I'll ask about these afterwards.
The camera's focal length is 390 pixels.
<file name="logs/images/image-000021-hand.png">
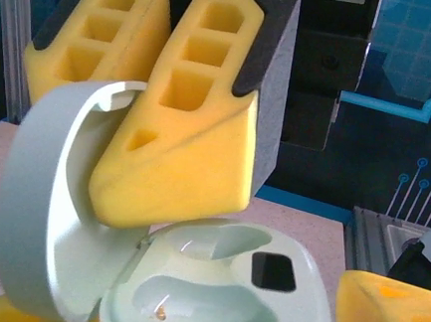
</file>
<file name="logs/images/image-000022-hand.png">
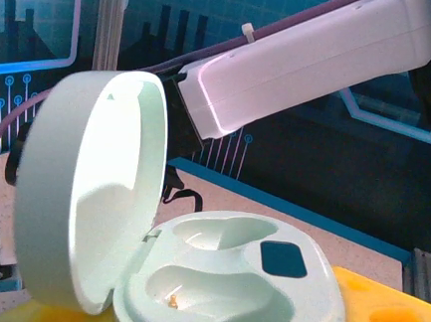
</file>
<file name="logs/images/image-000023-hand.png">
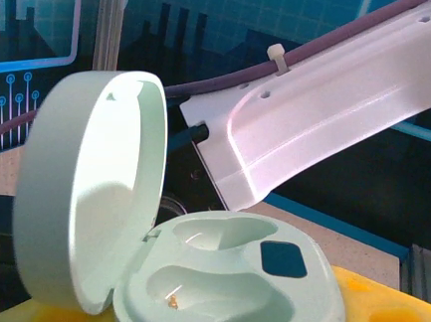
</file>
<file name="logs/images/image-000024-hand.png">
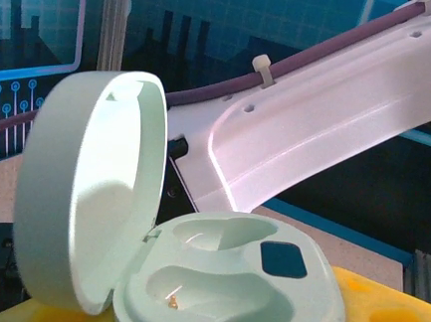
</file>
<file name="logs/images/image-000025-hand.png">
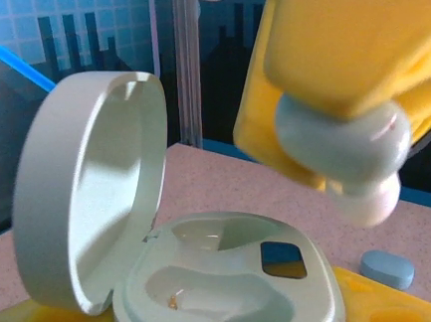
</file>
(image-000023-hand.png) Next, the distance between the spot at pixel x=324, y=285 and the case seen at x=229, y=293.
Straight line: 1.7 cm.
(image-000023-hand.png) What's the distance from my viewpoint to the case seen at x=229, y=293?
7.0 cm or so.
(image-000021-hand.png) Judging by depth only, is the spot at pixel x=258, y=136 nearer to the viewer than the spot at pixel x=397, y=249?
Yes
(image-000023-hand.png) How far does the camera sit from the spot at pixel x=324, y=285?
Close to 6.8 cm.
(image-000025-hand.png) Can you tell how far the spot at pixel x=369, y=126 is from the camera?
The spot at pixel x=369, y=126 sits about 5.3 cm away.
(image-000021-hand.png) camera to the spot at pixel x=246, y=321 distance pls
The depth is 6.5 cm.
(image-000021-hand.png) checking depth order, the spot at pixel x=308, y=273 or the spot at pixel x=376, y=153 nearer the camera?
It's the spot at pixel x=308, y=273.
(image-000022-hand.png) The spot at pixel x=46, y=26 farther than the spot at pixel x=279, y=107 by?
By about 42.6 cm.
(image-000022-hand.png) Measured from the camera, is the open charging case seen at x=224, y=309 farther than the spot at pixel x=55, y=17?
No
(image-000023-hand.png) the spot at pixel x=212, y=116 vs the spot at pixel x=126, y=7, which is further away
The spot at pixel x=126, y=7 is deeper.
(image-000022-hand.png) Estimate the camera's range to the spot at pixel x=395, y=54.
The camera is 25.9 cm from the spot at pixel x=395, y=54.
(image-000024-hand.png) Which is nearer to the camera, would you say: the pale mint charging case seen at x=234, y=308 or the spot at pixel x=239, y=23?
The pale mint charging case seen at x=234, y=308 is closer.
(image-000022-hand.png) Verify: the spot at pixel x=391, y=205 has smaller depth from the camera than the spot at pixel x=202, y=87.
No
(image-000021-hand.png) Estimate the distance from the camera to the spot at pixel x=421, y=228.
71.0 cm or so.
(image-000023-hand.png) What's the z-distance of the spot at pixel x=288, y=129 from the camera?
The depth is 19.5 cm.
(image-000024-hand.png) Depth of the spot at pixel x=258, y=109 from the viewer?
Around 17.7 cm.
